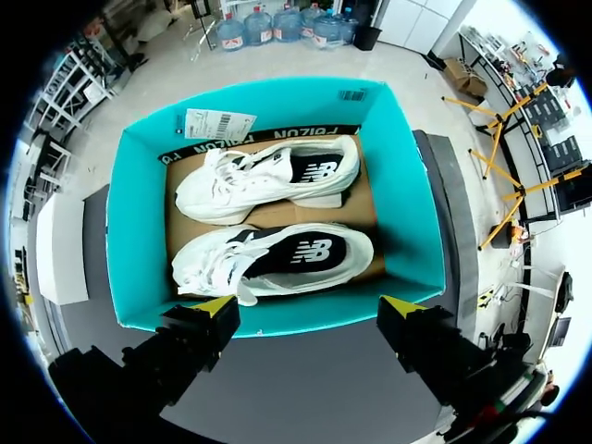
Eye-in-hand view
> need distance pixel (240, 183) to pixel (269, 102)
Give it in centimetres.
It's about 12.4 cm.
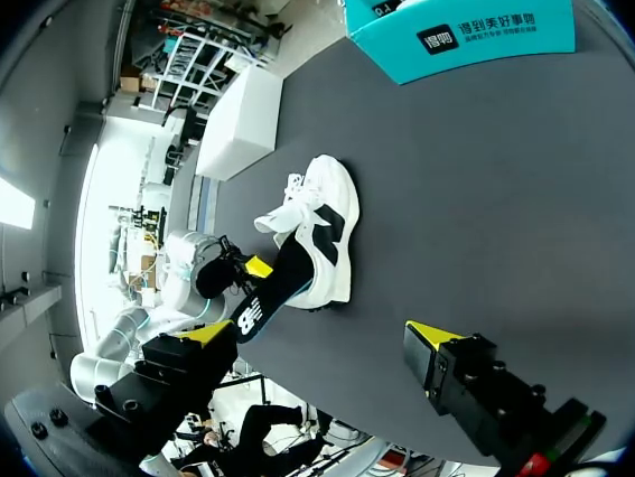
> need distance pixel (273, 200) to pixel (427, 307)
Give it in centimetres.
It's about 47.7 cm.
